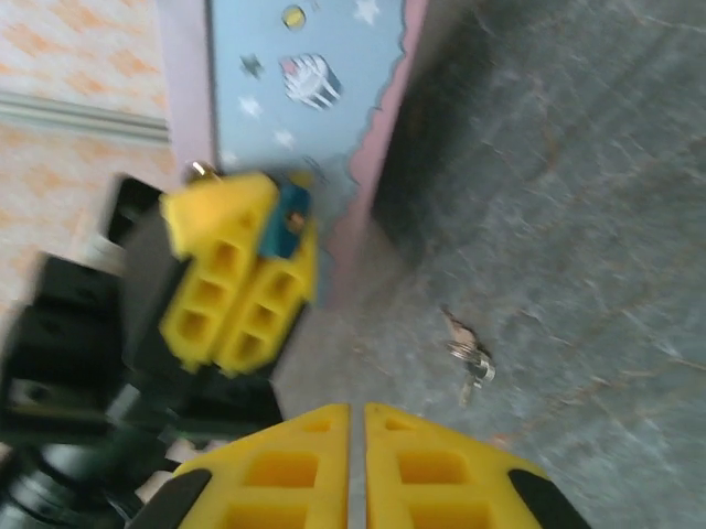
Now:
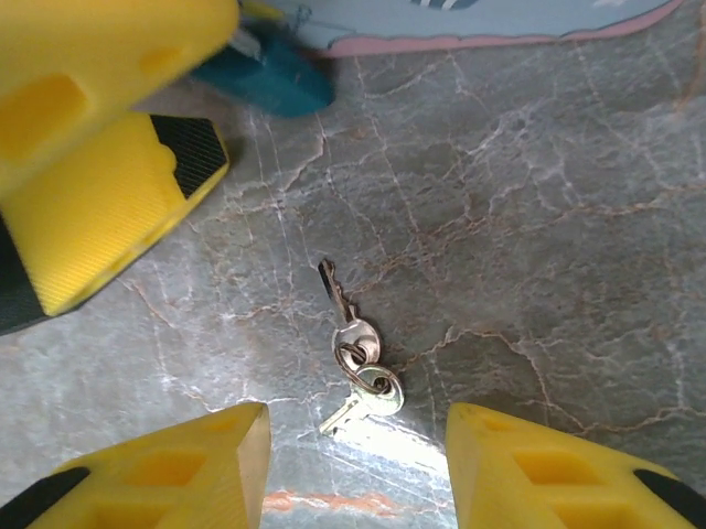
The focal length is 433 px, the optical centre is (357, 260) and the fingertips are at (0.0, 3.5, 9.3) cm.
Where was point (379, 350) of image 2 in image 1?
[474, 342]
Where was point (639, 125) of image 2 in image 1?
[539, 185]
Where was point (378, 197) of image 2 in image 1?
[455, 262]
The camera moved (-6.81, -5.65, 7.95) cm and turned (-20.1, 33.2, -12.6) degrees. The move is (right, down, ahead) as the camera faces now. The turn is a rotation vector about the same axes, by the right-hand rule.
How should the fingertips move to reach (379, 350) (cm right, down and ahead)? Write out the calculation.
Same point in image 1: (474, 342)
Lens distortion: small
Corrected for the turn = (474, 342) rotated by (20.1, -33.2, 12.6) degrees = (211, 180)
Parallax in y = 180 - 350 = -170 px
Pixels from centre = 180 - 260 = -80 px
Depth = (focal length · move down - pixels from centre · move ahead) / parallax = (433 · (-5.65) - (-80) · 7.95) / (-170) = (-2446.45 - (-636)) / (-170) = -1810.45 / (-170) = 10.6 cm
Right of the camera = (x - centre x) · depth / focal length = (379 - 357) · 10.6 / 433 = 0.5 cm
Down from the camera = (y - centre y) · depth / focal length = (350 - 260) · 10.6 / 433 = 2.2 cm
Offset = (right, down, depth) - fingertips = (0.5, 2.2, 10.6) - (0.0, 3.5, 9.3) = (0.5, -1.3, 1.3) cm
If I closed now, would that point be between the fingertips? no
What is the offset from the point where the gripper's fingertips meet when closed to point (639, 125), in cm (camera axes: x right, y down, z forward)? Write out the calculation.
Same point in image 1: (539, 185)
Lens distortion: small
Corrected for the turn = (539, 185) rotated by (20.1, -33.2, 12.6) degrees = (313, 39)
Parallax in x = 313 - 639 = -326 px
Pixels from centre = 313 - 357 = -44 px
Depth = (focal length · move right - pixels from centre · move ahead) / parallax = (433 · (-6.81) - (-44) · 7.95) / (-326) = (-2948.73 - (-349.8)) / (-326) = -2598.93 / (-326) = 8.0 cm
Right of the camera = (x - centre x) · depth / focal length = (639 - 357) · 8.0 / 433 = 5.2 cm
Down from the camera = (y - centre y) · depth / focal length = (125 - 260) · 8.0 / 433 = -2.5 cm
Offset = (right, down, depth) - fingertips = (5.2, -2.5, 8.0) - (0.0, 3.5, 9.3) = (5.2, -6.0, -1.3) cm
If I closed now, would that point be between the fingertips? no
